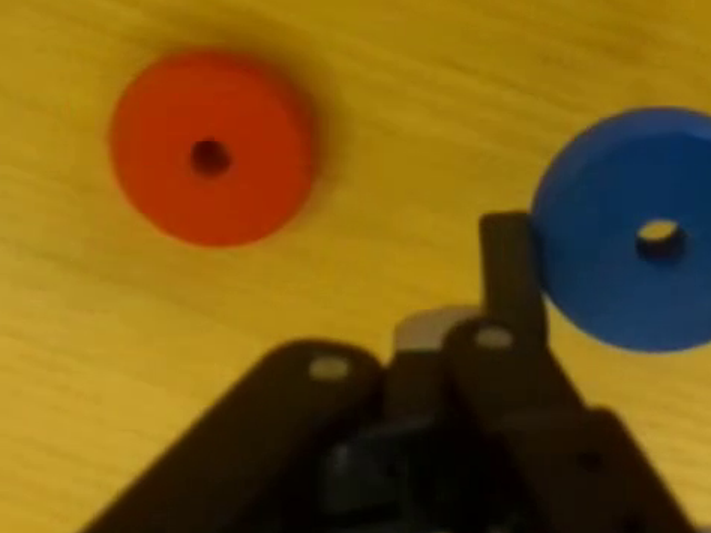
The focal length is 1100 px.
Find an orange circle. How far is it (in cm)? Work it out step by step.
Location: (210, 131)
Edges: (110, 148), (314, 148)
Size in the image = 314 - 110 = 204 px
Physical size ≈ 3.6 cm
Depth = focal length · physical size / size in the image = 1100 · 3.6 / 204 = 19.4 cm
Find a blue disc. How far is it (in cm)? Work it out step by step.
Location: (657, 194)
Edges: (643, 108), (681, 348)
Size in the image = √((681 - 643)² + (348 - 108)²) = 243 px
Physical size ≈ 3.7 cm
Depth = focal length · physical size / size in the image = 1100 · 3.7 / 243 = 16.7 cm
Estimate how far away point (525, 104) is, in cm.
19.9
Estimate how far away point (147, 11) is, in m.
0.20
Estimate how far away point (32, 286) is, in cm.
21.7
